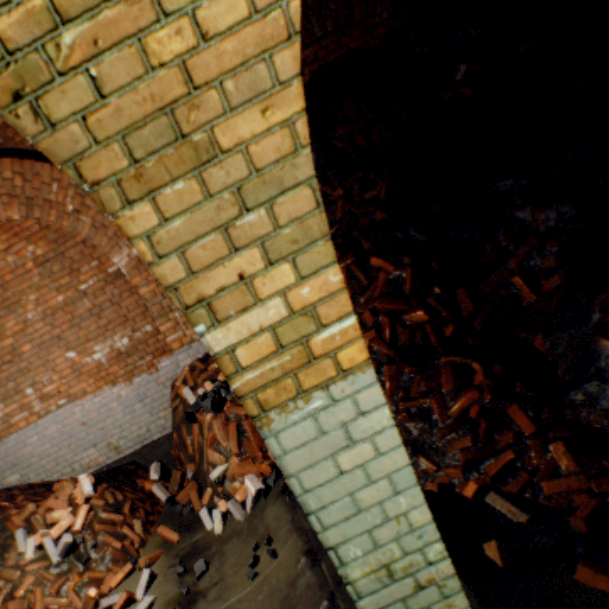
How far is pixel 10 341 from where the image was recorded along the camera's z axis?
6.76 meters

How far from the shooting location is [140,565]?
5.43 m

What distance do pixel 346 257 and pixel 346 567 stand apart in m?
4.13

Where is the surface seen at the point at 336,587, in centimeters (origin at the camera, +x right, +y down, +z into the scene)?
(22, 195, 356)

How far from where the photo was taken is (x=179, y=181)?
1646 millimetres

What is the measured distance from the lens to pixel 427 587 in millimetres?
2201

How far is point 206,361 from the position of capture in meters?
6.61

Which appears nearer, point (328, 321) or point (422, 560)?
point (328, 321)

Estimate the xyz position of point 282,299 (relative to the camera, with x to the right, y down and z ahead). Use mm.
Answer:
(-84, -7, 1845)

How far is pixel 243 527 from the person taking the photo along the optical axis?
5099mm

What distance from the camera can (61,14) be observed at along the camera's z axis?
137cm

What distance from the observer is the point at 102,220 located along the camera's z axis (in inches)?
254

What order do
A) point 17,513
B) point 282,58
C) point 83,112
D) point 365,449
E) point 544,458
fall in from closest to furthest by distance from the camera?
point 83,112, point 282,58, point 365,449, point 544,458, point 17,513

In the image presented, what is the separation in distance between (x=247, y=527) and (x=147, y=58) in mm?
4556

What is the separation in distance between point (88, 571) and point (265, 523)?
7.75ft

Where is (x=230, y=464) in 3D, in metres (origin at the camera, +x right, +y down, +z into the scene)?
(-0.83, 1.80, 5.77)

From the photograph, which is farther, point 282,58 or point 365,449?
point 365,449

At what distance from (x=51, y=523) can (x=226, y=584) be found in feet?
9.45

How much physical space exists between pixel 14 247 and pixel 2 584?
13.6ft

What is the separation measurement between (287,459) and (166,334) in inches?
210

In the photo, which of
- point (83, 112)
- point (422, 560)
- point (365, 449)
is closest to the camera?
point (83, 112)

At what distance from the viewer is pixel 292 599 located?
3769mm

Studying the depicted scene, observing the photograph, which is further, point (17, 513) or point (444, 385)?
point (17, 513)
